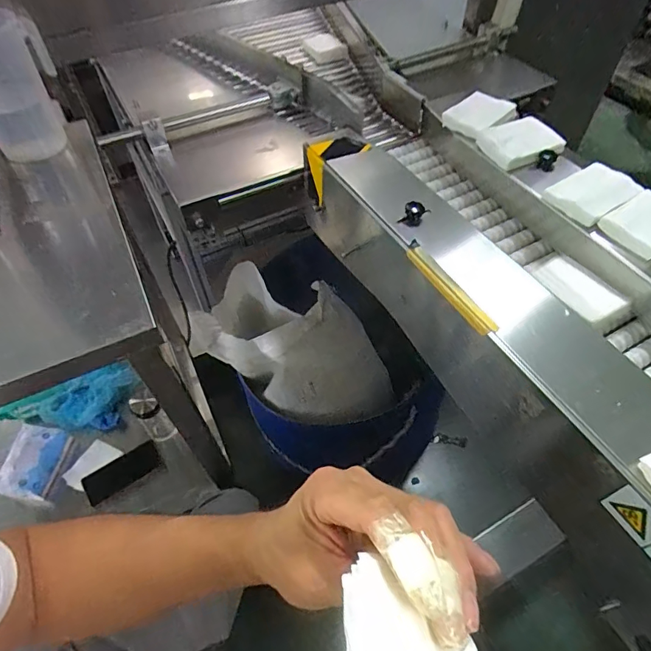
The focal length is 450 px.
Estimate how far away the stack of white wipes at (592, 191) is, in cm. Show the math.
Edge pixels: (542, 197), (643, 189)
Real span ≈ 12.8 cm
Span in pixels = √((643 − 542)² + (197 − 189)²) = 101 px
Depth = focal length × real span ÷ span in pixels = 450 × 12.8 ÷ 101 = 57.0 cm
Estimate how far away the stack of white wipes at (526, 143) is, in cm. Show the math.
Edge pixels: (485, 155), (554, 131)
Real span ≈ 10.4 cm
Span in pixels = √((554 − 485)² + (155 − 131)²) = 73 px
Depth = focal length × real span ÷ span in pixels = 450 × 10.4 ÷ 73 = 64.1 cm
